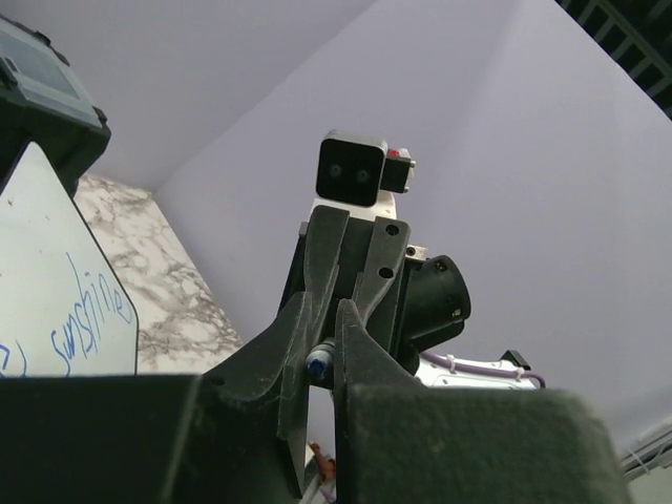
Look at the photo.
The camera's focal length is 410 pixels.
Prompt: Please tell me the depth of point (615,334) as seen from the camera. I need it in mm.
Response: approximately 769 mm

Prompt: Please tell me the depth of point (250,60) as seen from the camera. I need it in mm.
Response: approximately 838 mm

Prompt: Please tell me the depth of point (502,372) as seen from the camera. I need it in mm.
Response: approximately 446 mm

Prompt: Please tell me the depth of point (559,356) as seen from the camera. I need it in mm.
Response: approximately 790 mm

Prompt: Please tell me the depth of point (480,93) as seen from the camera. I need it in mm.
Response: approximately 844 mm

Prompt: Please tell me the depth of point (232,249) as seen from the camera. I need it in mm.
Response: approximately 962 mm

